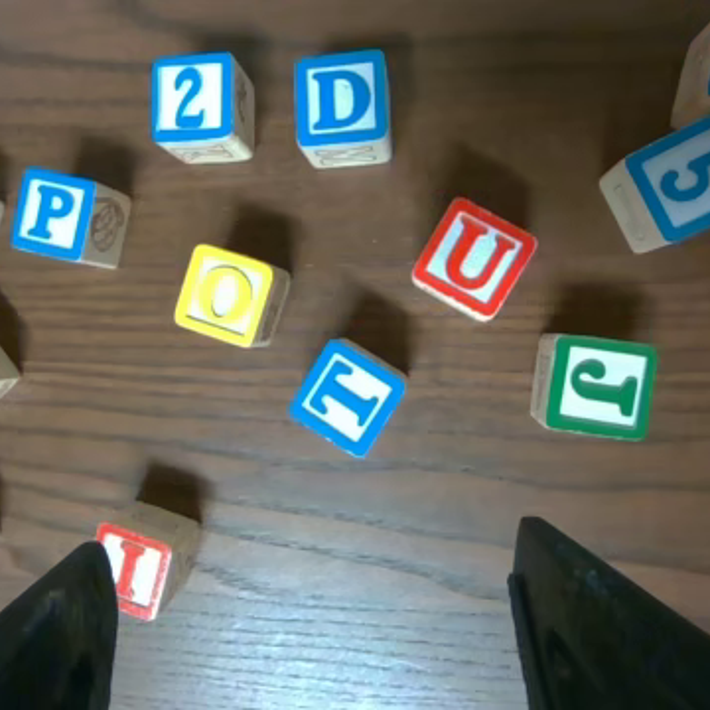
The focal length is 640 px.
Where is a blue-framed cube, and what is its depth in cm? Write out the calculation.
Position in the image: (352, 391)
Opposite edges: (324, 436), (374, 355)
Apparent size = √((374 - 324)² + (436 - 355)²) = 95 px
True size ≈ 3.2 cm
Depth = focal length × true size / apparent size = 640 × 3.2 / 95 = 21.6 cm
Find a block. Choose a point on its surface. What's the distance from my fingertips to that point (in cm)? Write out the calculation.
Where the fingertips would meet: at (294, 587), depth ≈ 9.5 cm
Block: at (480, 249), depth ≈ 20.5 cm
Forward = object depth - fingertip depth = 20.5 - 9.5 = 11.0 cm
Right of the fingertips ≈ 5.9 cm
Down from the fingertips ≈ -6.8 cm
Straight-line distance = √(forward² + right² + down²) = √(11.0² + 5.9² + (-6.8)²) = 14.2 cm
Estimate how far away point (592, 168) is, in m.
0.225
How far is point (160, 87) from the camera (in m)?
0.224
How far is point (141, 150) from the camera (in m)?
0.258
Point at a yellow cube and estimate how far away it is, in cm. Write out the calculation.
Position in the image: (233, 294)
Opposite edges: (219, 337), (245, 257)
Apparent size = √((245 - 219)² + (337 - 257)²) = 84 px
True size ≈ 2.9 cm
Depth = focal length × true size / apparent size = 640 × 2.9 / 84 = 22.1 cm
